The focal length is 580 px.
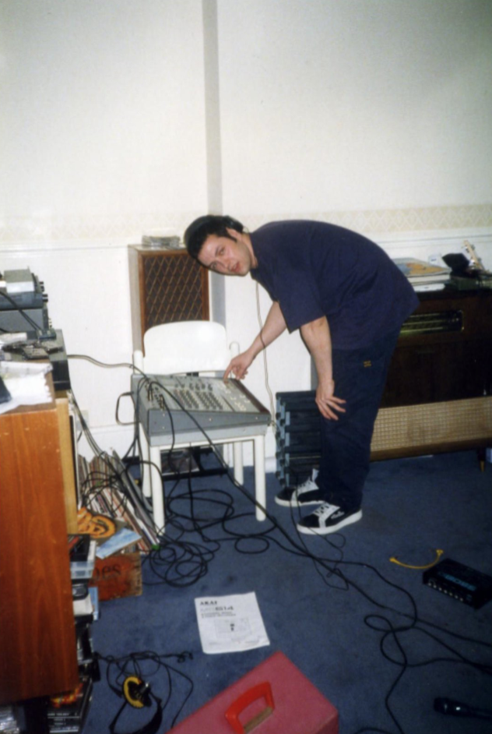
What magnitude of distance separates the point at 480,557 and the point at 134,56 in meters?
2.61

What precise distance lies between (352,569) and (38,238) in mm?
2007

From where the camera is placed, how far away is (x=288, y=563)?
7.17 ft

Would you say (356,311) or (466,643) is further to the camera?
(356,311)

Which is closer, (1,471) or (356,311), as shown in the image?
(1,471)

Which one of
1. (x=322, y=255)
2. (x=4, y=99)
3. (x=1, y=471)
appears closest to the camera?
(x=1, y=471)

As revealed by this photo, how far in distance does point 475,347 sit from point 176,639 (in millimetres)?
1811

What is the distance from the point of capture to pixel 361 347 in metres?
2.21

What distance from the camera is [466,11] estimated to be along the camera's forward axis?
272cm

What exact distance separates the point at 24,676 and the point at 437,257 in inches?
103

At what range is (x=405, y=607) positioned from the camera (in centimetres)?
194

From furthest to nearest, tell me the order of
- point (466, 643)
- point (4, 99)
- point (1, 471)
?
point (4, 99) > point (466, 643) > point (1, 471)

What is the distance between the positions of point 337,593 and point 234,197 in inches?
67.4

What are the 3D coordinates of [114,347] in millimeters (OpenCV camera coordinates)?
(-672, -102, 2955)

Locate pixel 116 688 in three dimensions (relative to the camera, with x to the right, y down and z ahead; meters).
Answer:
(-0.37, 0.91, 1.63)

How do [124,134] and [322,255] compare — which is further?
[124,134]

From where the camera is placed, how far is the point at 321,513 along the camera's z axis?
2.40 m

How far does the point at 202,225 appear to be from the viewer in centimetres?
201

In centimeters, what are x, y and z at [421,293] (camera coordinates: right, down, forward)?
(78, -33, 257)

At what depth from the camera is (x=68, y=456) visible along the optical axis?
71.6 inches

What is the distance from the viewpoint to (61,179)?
2.68m

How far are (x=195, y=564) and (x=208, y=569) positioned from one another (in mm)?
60

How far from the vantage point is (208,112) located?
9.09 ft
